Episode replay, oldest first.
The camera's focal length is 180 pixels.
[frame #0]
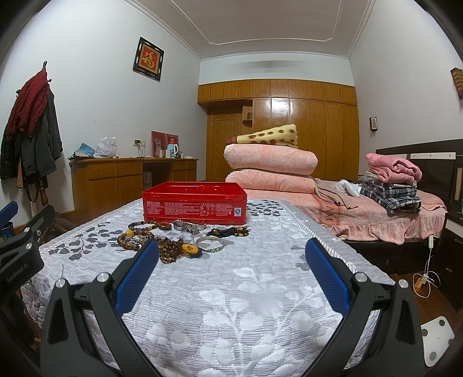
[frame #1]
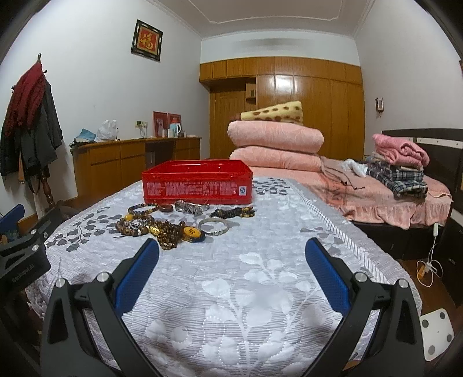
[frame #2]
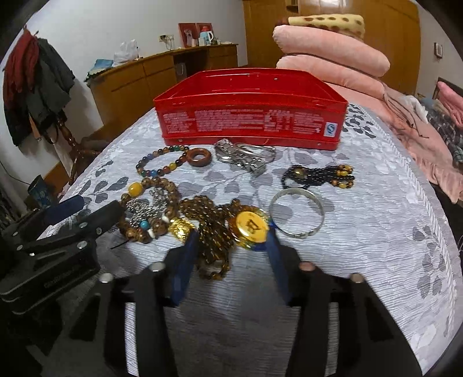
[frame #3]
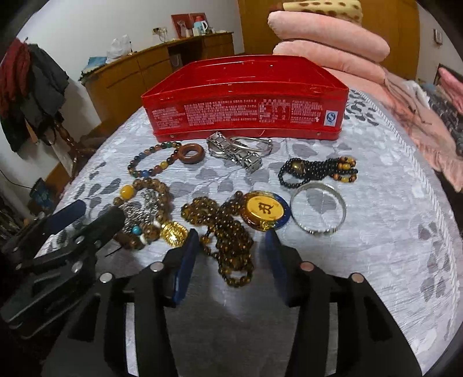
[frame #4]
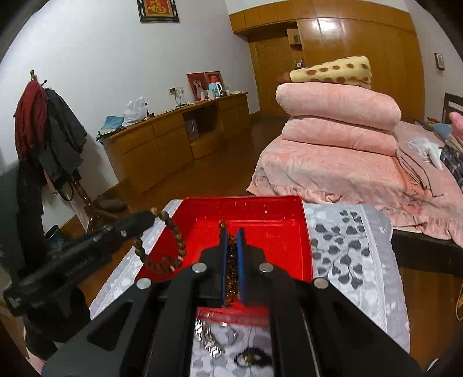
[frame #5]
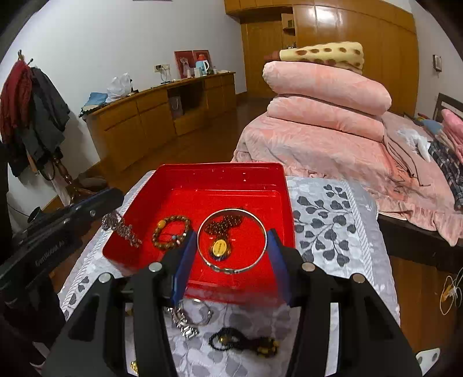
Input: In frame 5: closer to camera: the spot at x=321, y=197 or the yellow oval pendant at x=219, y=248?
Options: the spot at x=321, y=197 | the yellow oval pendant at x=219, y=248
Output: the yellow oval pendant at x=219, y=248
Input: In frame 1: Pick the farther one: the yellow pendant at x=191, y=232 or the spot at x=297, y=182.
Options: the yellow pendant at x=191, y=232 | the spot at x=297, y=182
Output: the spot at x=297, y=182
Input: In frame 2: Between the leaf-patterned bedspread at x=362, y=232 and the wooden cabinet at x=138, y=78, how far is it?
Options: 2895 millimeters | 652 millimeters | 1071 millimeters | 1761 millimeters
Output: 1761 millimeters
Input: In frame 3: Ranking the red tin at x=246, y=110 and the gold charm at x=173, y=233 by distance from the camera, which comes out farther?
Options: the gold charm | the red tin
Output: the red tin
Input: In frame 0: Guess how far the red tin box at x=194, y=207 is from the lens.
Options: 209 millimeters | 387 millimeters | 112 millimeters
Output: 387 millimeters
